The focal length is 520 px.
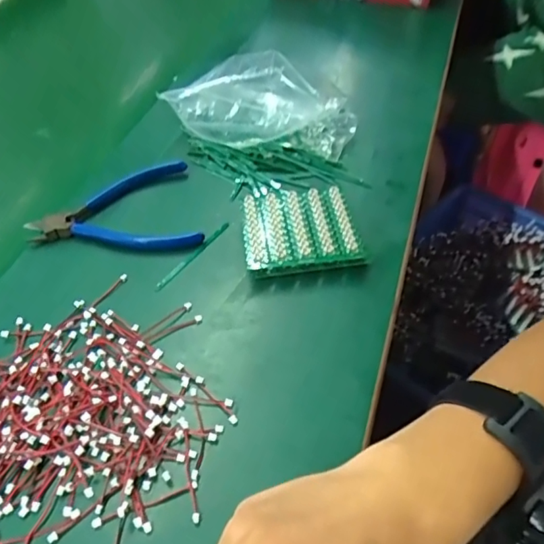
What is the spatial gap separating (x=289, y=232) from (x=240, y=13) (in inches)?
22.50

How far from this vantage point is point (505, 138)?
113.9 centimetres

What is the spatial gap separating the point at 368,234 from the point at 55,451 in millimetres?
267

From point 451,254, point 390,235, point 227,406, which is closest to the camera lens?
point 227,406

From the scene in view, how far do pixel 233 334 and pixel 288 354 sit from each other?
0.043 meters

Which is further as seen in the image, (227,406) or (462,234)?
(462,234)

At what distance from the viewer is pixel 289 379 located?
34.0 centimetres

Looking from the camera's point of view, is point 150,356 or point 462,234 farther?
point 462,234

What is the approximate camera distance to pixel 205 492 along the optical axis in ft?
0.957

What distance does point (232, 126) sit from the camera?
0.503 m

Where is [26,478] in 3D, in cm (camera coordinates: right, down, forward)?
(-14.1, 11.8, 30.0)

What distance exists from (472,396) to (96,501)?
0.693 ft

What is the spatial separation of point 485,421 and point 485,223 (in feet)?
2.754

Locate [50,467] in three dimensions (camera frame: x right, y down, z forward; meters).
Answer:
(-0.129, 0.113, 0.304)

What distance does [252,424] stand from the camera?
0.321 meters

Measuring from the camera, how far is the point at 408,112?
55.7cm

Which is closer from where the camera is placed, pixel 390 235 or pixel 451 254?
pixel 390 235

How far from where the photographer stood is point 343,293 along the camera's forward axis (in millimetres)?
390

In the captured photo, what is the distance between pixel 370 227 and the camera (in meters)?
0.423

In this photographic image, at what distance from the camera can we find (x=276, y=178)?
0.483 m

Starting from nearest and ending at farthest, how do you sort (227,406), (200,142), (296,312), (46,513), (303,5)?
(46,513) < (227,406) < (296,312) < (200,142) < (303,5)

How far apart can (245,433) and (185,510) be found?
55 millimetres

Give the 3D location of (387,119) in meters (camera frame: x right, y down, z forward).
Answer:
(0.122, -0.161, 0.550)
